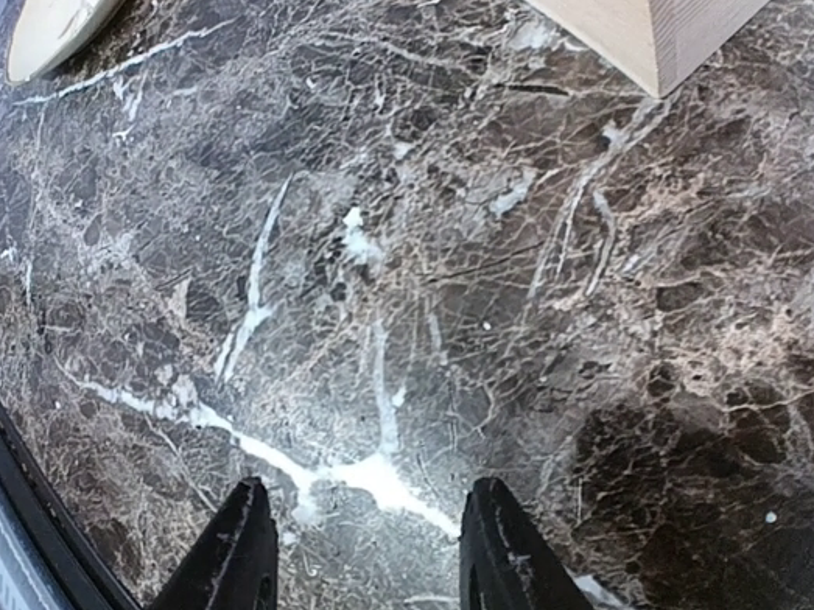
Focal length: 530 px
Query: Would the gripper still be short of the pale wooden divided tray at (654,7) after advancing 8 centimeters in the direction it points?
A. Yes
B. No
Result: B. No
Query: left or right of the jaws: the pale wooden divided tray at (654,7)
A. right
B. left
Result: A. right
